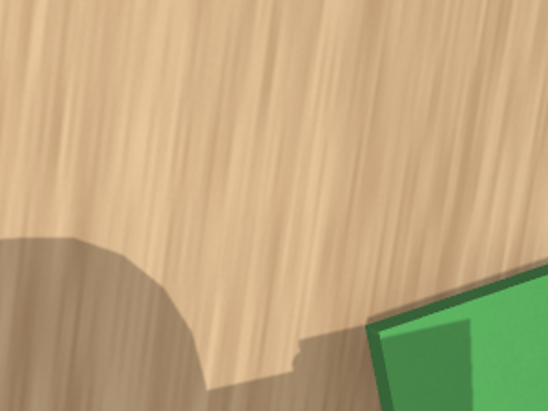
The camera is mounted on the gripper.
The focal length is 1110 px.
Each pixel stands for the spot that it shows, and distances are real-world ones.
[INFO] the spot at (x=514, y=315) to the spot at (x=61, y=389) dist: 8 cm
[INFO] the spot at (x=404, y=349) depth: 19 cm
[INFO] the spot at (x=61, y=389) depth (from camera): 17 cm
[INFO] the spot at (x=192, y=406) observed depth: 18 cm
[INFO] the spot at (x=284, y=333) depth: 19 cm
